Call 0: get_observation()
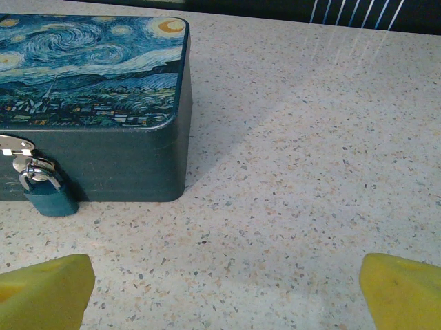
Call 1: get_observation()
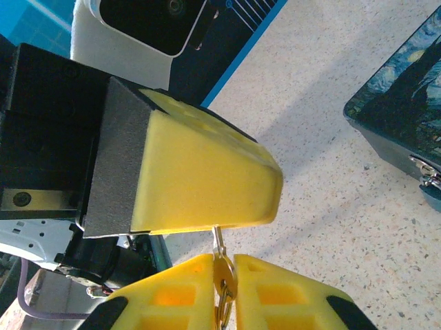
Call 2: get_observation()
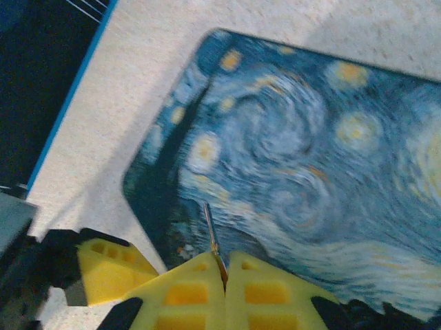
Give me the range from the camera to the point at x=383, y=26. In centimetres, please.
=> 18.0 centimetres
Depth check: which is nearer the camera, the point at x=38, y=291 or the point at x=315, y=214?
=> the point at x=315, y=214
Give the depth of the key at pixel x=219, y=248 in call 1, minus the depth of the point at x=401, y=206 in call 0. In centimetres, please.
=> -11.3 centimetres
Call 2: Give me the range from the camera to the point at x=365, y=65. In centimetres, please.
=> 10.2 centimetres
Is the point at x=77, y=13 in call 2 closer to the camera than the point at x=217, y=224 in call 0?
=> no
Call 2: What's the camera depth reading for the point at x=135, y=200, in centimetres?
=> 17.5 centimetres
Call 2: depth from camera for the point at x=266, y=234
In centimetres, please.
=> 10.9 centimetres
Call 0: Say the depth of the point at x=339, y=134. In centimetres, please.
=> 24.2 centimetres
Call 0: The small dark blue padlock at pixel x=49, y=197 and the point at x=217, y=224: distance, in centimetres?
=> 10.8 centimetres
